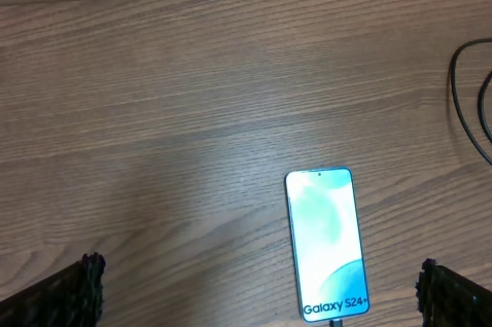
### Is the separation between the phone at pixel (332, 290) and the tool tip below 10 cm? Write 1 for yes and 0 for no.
0

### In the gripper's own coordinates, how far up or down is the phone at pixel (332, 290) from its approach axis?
down by 20.5 cm

